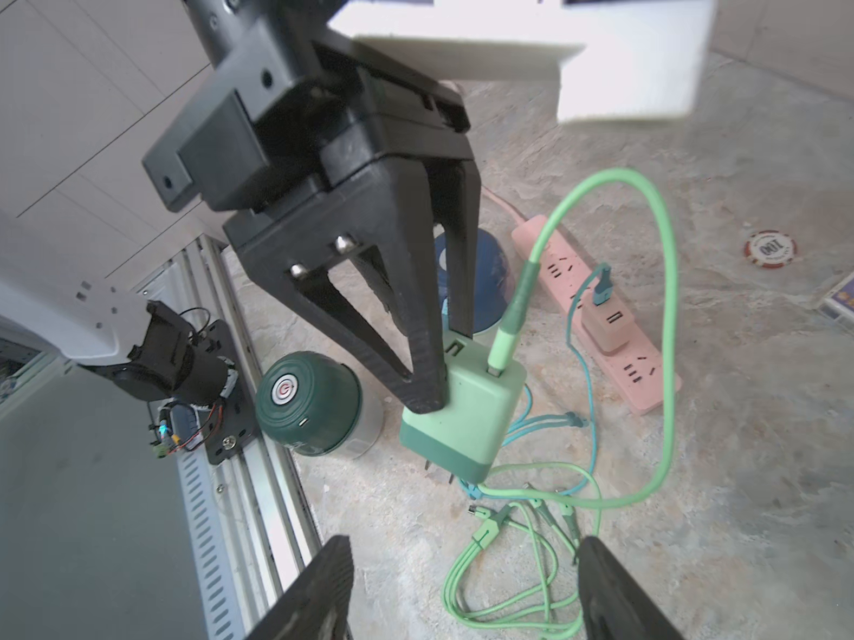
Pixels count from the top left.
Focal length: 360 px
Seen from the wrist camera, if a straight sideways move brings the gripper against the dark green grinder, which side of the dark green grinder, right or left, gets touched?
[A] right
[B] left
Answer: A
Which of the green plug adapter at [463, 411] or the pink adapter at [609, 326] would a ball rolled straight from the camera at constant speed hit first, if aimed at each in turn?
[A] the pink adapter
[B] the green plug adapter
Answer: B
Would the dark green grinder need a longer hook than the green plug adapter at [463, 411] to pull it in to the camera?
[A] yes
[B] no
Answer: A
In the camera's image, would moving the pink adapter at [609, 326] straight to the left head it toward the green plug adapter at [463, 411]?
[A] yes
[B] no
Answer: A
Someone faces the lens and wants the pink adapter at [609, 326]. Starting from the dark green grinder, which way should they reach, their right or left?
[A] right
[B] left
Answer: B
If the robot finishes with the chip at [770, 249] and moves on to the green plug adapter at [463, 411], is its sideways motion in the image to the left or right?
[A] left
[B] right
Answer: A
